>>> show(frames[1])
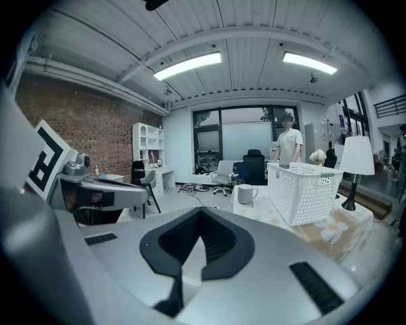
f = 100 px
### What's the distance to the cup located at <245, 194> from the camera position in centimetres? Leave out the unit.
48

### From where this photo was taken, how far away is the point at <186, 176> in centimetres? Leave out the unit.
318

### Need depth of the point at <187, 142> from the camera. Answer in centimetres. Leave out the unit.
308

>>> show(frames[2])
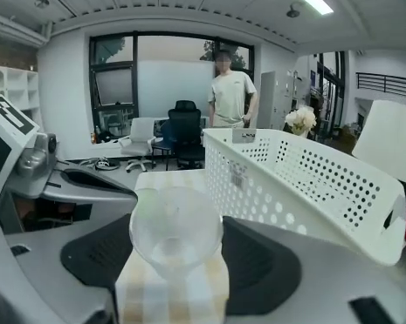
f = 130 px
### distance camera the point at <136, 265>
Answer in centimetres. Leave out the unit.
20

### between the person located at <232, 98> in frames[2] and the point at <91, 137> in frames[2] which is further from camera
point at <91, 137> in frames[2]

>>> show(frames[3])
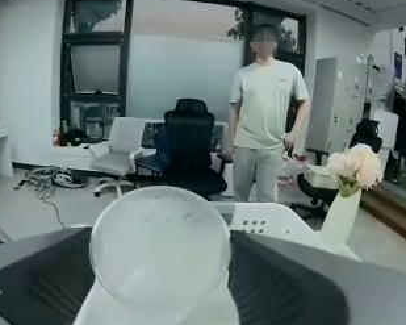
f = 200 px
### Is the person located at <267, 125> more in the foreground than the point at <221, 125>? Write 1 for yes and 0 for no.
1

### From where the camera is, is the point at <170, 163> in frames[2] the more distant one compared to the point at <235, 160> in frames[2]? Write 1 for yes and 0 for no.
1

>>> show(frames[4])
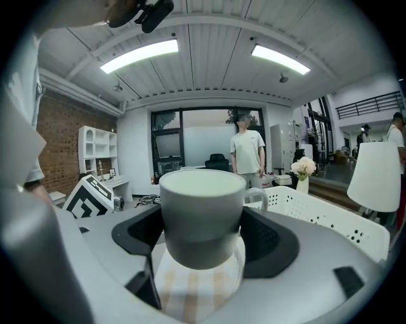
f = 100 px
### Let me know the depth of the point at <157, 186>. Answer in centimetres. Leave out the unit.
247

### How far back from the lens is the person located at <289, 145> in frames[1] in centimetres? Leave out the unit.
128

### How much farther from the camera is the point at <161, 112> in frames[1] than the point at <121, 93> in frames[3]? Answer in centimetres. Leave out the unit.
40

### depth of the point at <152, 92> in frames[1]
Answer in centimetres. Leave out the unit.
223

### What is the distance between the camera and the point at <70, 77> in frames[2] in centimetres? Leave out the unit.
135

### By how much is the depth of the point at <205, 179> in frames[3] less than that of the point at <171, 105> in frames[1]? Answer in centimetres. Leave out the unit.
126

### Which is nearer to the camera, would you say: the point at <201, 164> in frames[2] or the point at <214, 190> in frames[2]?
point at <214, 190> in frames[2]

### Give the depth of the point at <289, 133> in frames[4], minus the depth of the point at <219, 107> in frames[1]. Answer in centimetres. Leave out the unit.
-91

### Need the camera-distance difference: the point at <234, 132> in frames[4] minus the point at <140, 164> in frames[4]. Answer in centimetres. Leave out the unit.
38

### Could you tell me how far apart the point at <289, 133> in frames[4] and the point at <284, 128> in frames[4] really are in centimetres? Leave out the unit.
20

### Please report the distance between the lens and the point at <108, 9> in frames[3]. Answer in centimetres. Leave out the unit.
206

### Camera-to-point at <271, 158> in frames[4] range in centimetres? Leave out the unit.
251

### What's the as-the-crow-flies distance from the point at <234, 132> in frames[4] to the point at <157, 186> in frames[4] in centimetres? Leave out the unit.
277

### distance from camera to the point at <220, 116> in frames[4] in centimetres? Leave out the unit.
278

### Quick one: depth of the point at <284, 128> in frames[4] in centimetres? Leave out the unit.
202

